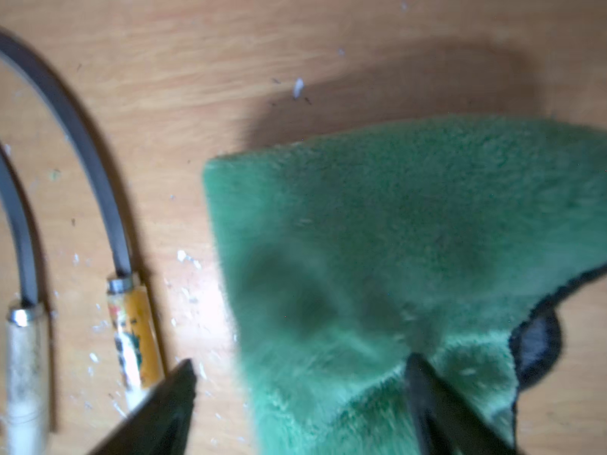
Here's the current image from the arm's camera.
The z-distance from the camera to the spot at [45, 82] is 13.5 cm.
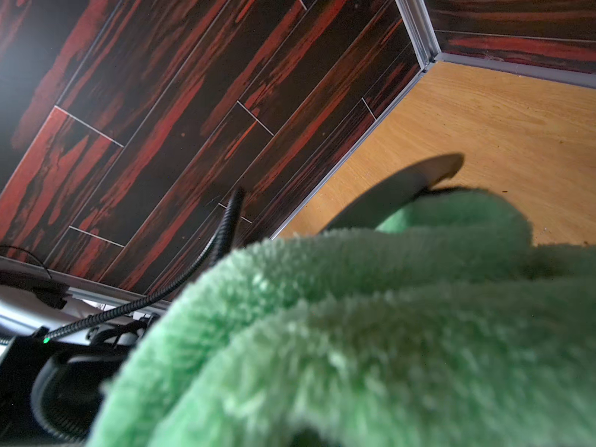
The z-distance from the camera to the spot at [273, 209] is 77.5 cm.
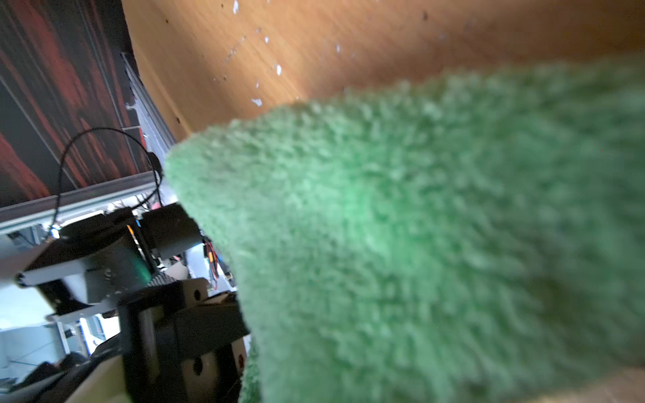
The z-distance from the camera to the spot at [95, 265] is 22.1 cm.
